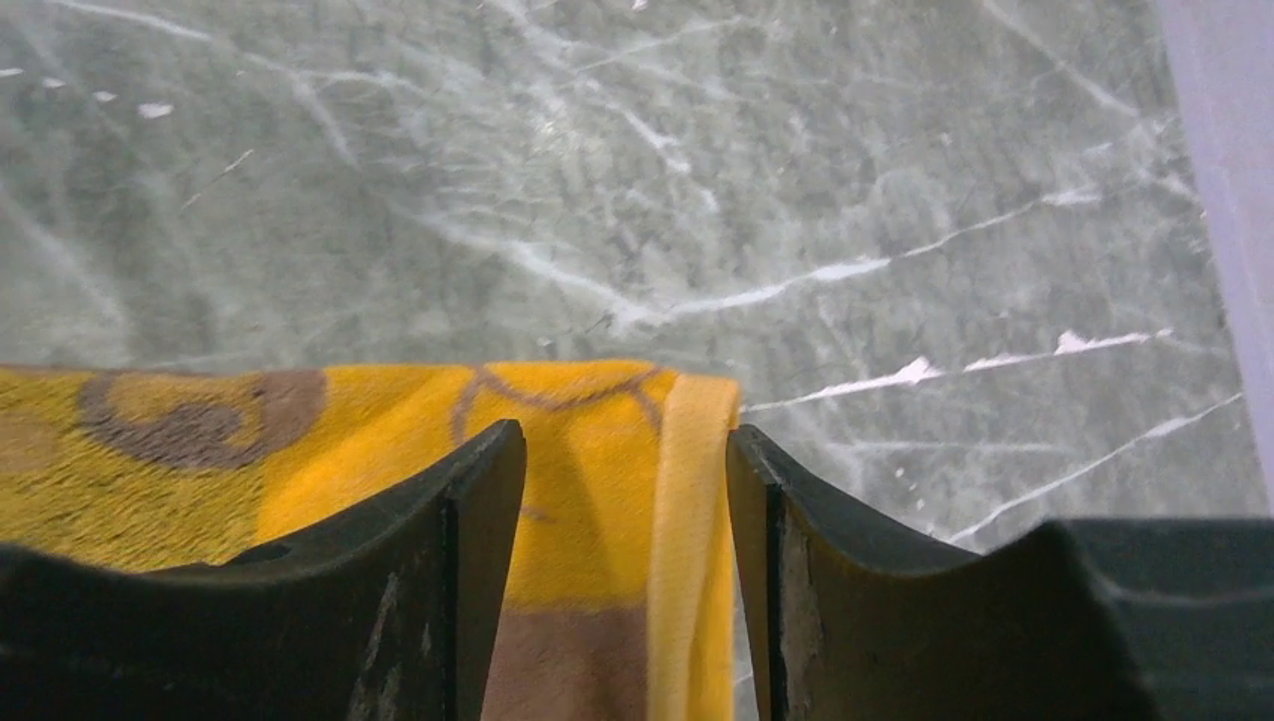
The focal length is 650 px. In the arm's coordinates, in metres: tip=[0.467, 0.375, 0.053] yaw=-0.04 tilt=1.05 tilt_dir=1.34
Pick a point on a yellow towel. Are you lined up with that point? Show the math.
Yellow towel: pixel (166, 469)
Going straight down, the gripper lands at: (603, 440)
Offset right in the image ≈ -0.098 m
Offset up in the image ≈ -0.007 m
Image right, in the arm's axes = (cos(yaw), sin(yaw)) = (cos(-0.04), sin(-0.04)) = (0.999, -0.040)
Image up, in the arm's axes = (-sin(yaw), cos(yaw)) = (0.040, 0.999)
Move = offset right × image right + offset up × image up = -0.098 × (0.999, -0.040) + (-0.007) × (0.040, 0.999) = (-0.098, -0.003) m
Target = tip + move = (0.467, 0.375) + (-0.098, -0.003) = (0.369, 0.372) m
Distance to move = √((-0.098)² + (-0.003)²) = 0.098 m
Lined up (within 0.02 m)? 0.098 ≥ 0.02, so no
